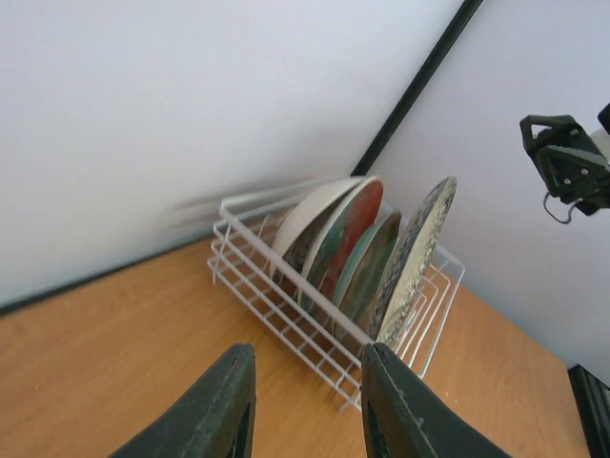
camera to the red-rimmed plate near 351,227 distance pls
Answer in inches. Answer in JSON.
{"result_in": 21.7}
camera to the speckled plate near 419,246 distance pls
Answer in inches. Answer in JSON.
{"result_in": 16.0}
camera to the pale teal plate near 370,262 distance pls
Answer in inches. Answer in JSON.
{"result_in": 19.9}
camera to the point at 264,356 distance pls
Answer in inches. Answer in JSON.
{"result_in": 18.1}
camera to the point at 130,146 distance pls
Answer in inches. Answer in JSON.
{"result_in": 14.0}
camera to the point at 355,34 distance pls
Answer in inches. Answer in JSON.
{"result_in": 21.6}
